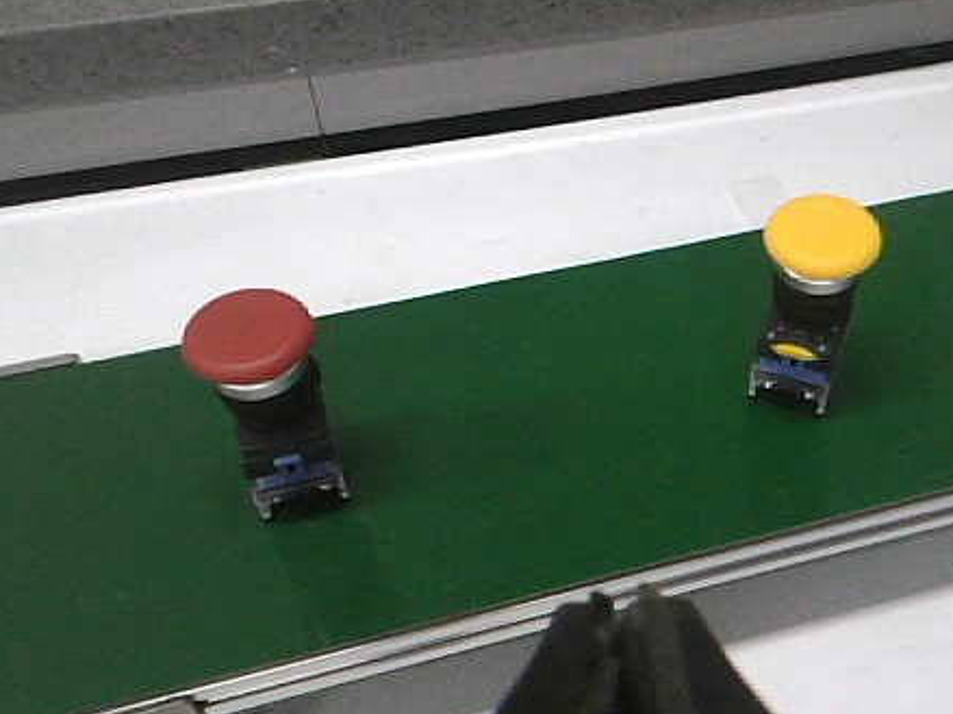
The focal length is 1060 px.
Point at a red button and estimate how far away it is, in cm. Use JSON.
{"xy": [246, 335], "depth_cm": 31.4}
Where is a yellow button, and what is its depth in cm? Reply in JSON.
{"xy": [821, 235], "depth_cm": 33.6}
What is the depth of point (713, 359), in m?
0.409
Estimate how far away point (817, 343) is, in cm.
36.1
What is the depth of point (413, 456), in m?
0.380
